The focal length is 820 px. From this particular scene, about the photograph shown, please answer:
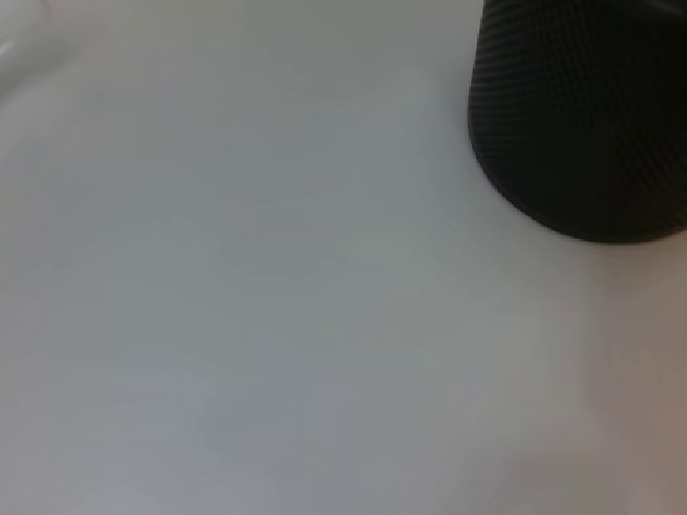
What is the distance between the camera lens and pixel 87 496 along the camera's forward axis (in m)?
0.21

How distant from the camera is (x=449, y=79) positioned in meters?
0.25

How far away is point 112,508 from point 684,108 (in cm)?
16.6

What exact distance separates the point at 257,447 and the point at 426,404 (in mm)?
46

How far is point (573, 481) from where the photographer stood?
0.684ft

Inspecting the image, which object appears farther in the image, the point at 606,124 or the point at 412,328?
the point at 412,328

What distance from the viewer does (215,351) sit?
0.23 meters

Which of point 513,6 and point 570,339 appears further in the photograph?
point 570,339

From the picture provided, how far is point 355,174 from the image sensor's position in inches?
9.45

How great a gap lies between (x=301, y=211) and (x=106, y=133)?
6.5 cm

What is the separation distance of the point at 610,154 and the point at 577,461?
0.260 ft

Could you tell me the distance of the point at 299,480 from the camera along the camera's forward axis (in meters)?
0.21

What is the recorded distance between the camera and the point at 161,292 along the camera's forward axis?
0.762ft

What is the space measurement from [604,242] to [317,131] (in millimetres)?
88

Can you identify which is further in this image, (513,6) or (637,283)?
(637,283)

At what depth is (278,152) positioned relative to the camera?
0.800 ft

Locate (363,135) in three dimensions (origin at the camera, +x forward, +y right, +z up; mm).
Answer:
(244, 6, 36)

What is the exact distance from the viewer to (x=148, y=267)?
23.5 cm

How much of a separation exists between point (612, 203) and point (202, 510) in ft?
0.43

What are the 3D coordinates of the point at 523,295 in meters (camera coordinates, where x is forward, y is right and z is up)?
(0.225, 0.049, -0.010)

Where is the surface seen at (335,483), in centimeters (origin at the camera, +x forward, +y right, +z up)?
(21.2, -0.2, -5.9)
